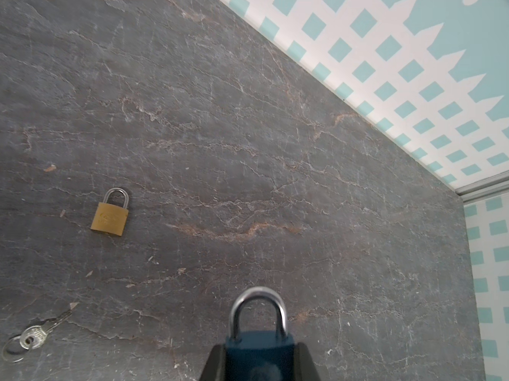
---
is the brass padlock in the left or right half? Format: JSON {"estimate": "left"}
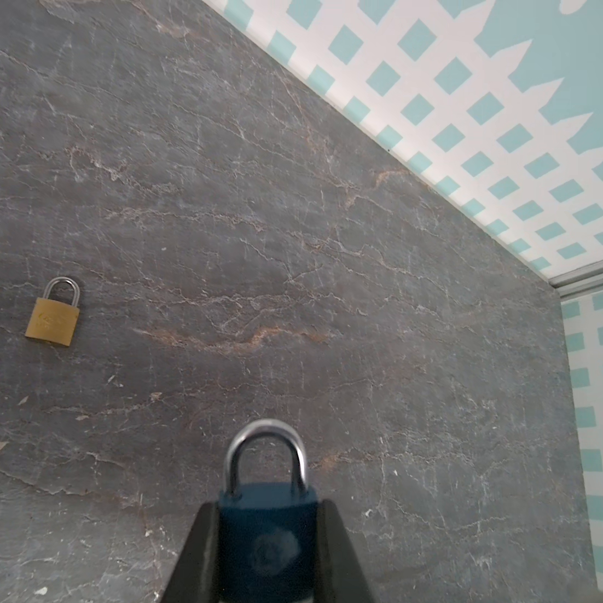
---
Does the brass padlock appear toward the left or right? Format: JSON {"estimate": "left"}
